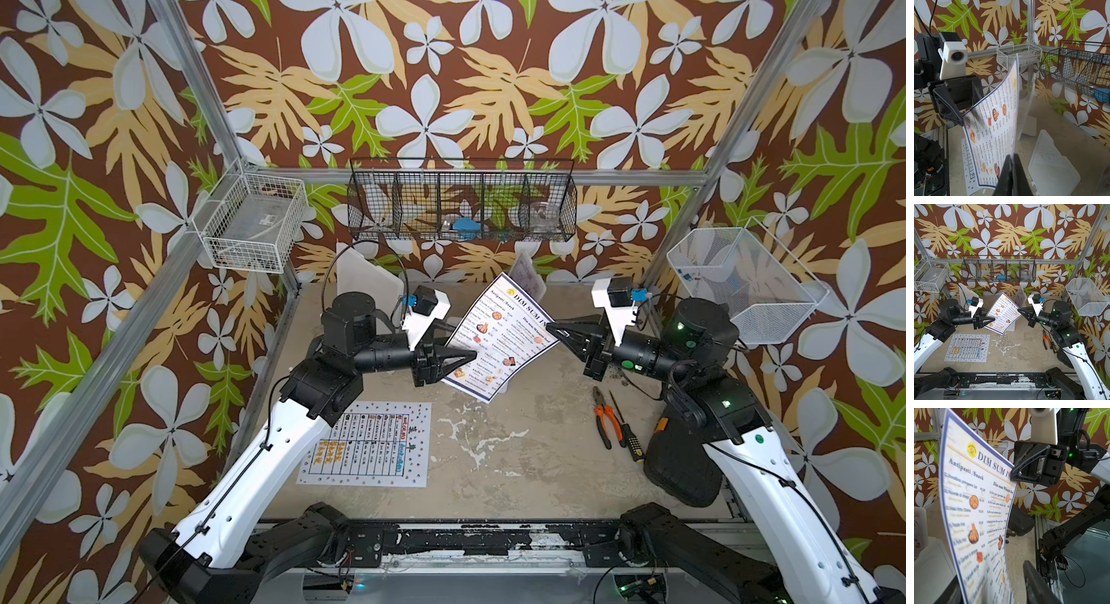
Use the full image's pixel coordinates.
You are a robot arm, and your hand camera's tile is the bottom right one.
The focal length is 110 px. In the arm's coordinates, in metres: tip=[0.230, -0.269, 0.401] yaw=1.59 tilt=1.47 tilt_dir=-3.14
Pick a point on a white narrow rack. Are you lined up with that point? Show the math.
White narrow rack: at (918, 568)
Going straight down, the gripper lands at: (994, 586)
Offset right in the picture ≈ -0.170 m
Offset up in the picture ≈ 0.092 m
Picture right, in the arm's axes = (cos(yaw), sin(yaw)) = (cos(1.59), sin(1.59)) = (-0.019, 1.000)
Picture up, in the arm's axes = (-sin(yaw), cos(yaw)) = (-1.000, -0.019)
Move = offset right * picture right + offset up * picture up = -0.170 * (-0.019, 1.000) + 0.092 * (-1.000, -0.019) = (-0.089, -0.172) m
Target = tip + move = (0.230, -0.269) + (-0.089, -0.172) = (0.141, -0.441) m
Length of the move = sqrt((-0.089)^2 + (-0.172)^2) = 0.194 m
Lined up (within 0.02 m)? 0.194 >= 0.02, so no
